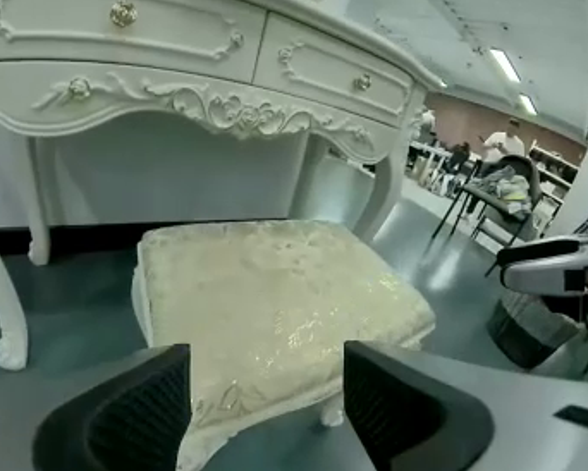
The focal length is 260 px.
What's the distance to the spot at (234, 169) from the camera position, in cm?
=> 89.1 cm
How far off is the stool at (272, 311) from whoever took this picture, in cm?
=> 24.5 cm
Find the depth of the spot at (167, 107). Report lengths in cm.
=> 31.4 cm
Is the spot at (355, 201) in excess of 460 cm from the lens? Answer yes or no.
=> no
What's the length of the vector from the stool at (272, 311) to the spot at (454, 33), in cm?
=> 503.2 cm
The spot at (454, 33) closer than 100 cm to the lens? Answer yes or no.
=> no
